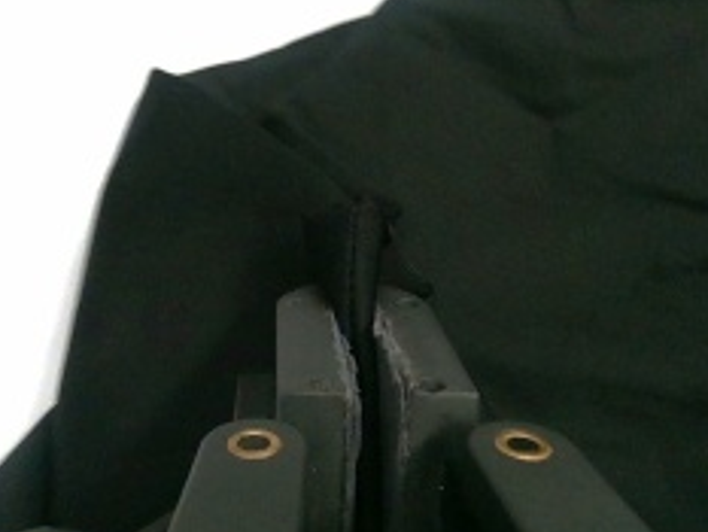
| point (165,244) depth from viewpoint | 153 mm |
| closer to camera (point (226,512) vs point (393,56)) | Point (226,512) |
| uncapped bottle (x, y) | Not in this picture |
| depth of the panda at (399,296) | Not in view |
